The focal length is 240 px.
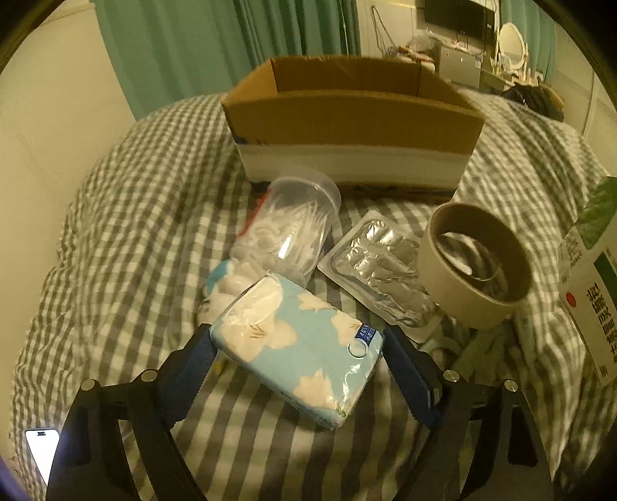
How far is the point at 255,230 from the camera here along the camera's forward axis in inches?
6.30

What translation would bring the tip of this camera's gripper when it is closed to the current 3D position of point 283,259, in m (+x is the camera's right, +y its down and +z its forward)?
(-0.010, -0.037, 0.027)

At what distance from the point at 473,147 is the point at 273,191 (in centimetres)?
18.0

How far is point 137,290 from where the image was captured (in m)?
0.165

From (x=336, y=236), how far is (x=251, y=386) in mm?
132

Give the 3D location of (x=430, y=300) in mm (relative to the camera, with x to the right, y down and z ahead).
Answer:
(82, 23, 130)

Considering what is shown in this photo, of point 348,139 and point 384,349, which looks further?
point 348,139

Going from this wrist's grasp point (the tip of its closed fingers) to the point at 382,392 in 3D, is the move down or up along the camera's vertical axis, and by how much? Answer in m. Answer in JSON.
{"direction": "down", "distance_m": 0.031}

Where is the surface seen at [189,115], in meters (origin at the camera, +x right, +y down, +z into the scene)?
(-0.207, -0.280, 0.351)

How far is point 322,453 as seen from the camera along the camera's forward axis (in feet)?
0.271

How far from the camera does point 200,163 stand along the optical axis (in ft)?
0.963

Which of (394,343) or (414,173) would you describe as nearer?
(394,343)

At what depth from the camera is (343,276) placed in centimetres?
16.3

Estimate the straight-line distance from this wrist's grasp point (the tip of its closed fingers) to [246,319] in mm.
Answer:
37

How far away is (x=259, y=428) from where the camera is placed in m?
0.097

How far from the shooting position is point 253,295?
0.375 feet

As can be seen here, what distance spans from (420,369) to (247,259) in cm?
11.8

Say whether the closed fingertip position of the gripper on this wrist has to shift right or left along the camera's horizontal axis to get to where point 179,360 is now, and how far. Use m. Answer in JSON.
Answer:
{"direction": "left", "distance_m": 0.046}

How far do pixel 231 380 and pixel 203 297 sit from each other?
0.072 meters

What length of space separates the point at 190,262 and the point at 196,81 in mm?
1097

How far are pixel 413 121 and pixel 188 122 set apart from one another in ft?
1.245

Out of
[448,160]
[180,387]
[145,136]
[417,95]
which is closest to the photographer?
[180,387]

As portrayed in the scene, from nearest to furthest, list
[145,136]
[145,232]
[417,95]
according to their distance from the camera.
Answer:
[145,232] → [417,95] → [145,136]

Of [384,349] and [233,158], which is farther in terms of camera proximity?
[233,158]

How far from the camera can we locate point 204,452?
8.7 cm

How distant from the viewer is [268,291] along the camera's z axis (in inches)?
4.60

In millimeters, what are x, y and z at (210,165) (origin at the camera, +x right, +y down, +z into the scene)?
(-119, -131, 285)
